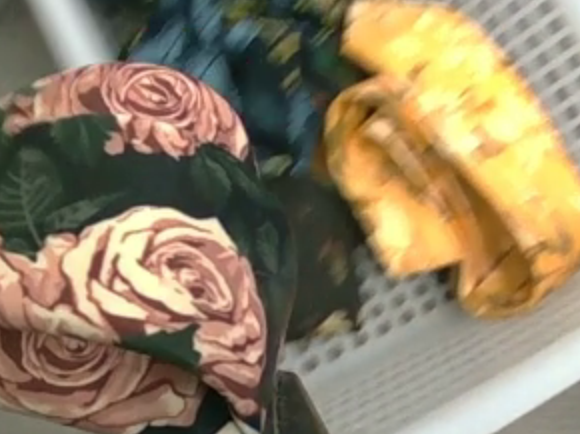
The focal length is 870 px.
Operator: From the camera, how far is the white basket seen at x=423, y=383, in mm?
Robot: 372 mm
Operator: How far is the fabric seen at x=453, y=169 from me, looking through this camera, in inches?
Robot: 16.4 in
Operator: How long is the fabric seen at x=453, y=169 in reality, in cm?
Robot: 18.2 cm
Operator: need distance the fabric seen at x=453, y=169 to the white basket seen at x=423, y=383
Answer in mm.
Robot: 110 mm
